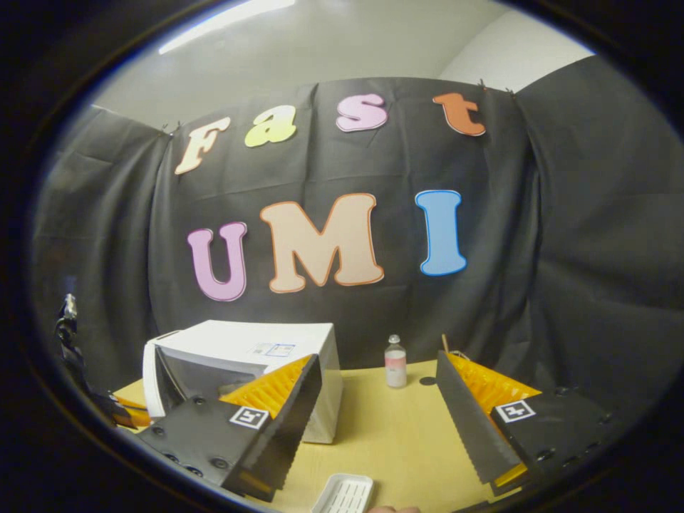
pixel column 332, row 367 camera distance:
50cm
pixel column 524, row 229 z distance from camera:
63cm
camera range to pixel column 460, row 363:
11cm
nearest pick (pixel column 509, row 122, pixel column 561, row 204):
pixel column 561, row 204
